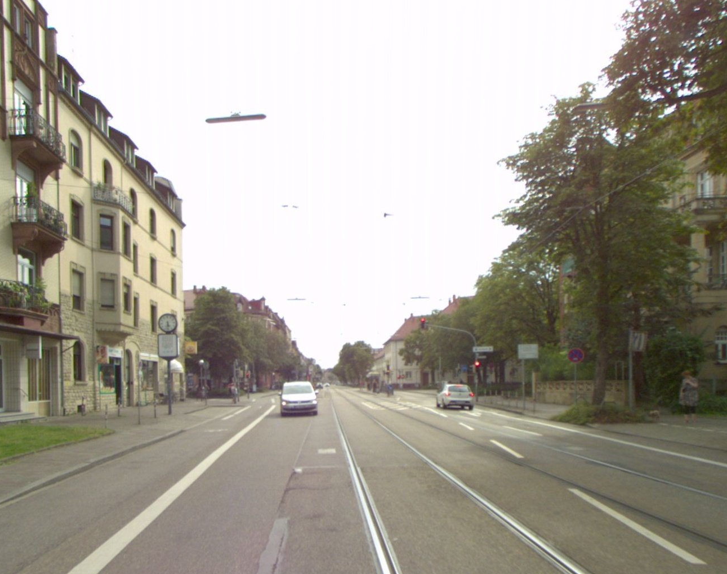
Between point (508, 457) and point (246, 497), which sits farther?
point (508, 457)

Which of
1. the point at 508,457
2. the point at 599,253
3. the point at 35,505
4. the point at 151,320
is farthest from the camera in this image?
the point at 151,320

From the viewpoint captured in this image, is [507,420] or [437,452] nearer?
[437,452]

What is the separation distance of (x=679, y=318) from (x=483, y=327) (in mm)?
25405

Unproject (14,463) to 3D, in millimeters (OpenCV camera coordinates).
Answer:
(-6994, 3430, 8965)

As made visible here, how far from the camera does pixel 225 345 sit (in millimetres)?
59687

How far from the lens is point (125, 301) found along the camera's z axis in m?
27.4

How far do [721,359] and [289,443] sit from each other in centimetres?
2134

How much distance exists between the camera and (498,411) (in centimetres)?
3056

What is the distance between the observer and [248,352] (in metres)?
61.3

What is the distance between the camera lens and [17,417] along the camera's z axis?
55.6 ft

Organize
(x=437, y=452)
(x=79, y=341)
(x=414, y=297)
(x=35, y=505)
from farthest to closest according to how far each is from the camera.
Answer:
1. (x=414, y=297)
2. (x=79, y=341)
3. (x=437, y=452)
4. (x=35, y=505)

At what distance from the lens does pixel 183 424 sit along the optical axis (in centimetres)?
2085

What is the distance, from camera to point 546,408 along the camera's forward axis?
99.2ft

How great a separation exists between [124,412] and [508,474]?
886 inches

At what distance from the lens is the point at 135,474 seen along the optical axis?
29.3 ft

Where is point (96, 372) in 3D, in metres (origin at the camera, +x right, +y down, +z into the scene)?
(-14.01, 4.29, 24.85)

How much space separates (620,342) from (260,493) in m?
21.1

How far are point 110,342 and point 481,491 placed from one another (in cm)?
2440

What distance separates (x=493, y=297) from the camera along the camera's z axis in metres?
49.2

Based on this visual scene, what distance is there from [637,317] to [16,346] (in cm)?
2697

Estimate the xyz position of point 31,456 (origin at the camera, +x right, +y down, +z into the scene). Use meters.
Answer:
(-7.20, 3.56, 9.79)

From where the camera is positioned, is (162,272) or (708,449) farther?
(162,272)
